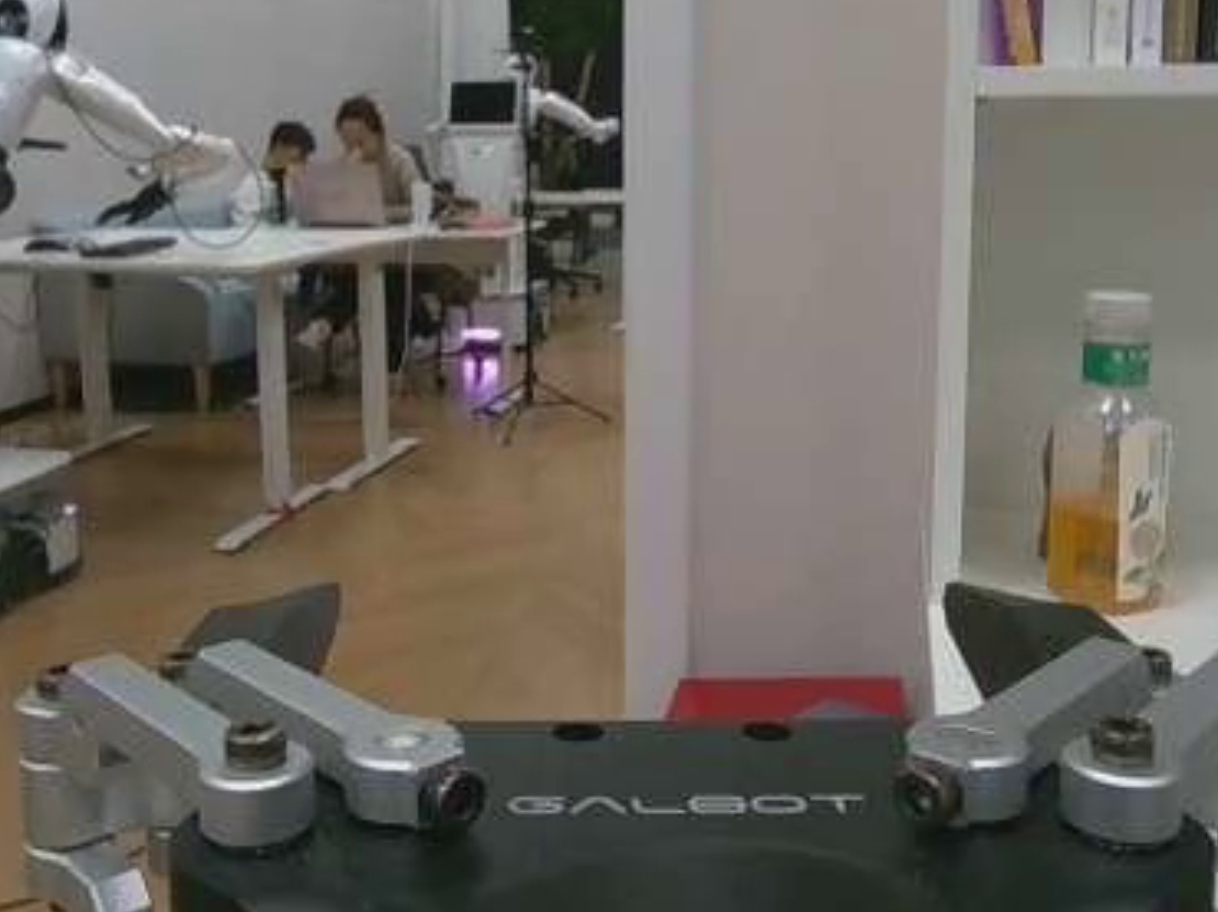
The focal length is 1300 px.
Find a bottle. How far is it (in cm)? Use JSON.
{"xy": [1111, 449], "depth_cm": 80.7}
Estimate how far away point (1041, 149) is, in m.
1.014
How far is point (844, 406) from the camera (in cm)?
109.4
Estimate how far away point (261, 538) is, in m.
3.385
